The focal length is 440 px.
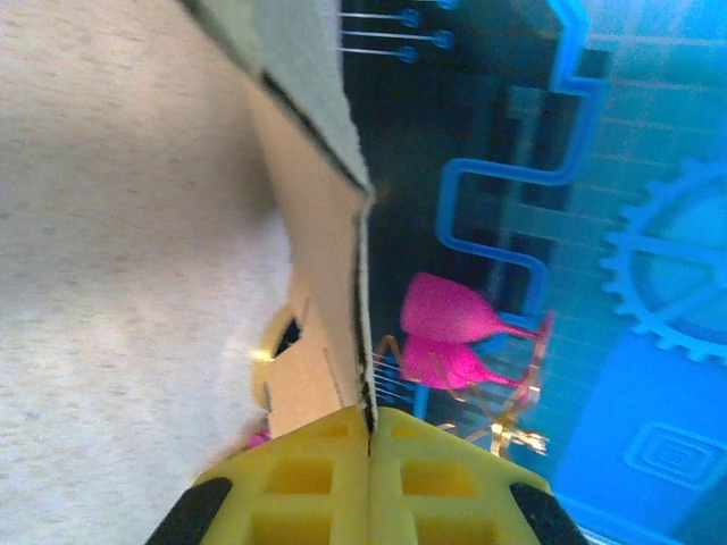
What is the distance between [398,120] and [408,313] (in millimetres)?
240

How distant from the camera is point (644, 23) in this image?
0.398m

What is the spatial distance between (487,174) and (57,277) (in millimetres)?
448

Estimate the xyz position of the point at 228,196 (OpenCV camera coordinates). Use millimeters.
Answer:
(-125, -70, 411)

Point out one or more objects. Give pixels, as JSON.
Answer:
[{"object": "paper box", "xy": [324, 227]}]

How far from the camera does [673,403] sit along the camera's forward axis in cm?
60.0

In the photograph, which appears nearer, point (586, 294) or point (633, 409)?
point (586, 294)

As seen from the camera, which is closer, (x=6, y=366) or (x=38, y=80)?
(x=38, y=80)

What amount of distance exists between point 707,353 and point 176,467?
0.630m

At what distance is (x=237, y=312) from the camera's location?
47.2 centimetres

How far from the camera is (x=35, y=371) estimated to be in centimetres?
28.3

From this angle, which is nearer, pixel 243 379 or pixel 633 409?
pixel 243 379

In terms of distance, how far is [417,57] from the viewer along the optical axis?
0.495 m

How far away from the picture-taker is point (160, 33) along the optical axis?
302 mm

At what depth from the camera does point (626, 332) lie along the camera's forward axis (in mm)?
573

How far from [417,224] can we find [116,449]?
0.433 m

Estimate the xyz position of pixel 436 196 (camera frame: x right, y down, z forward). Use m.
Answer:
(0.096, -0.098, 0.581)

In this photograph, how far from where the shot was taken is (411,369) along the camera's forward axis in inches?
24.06
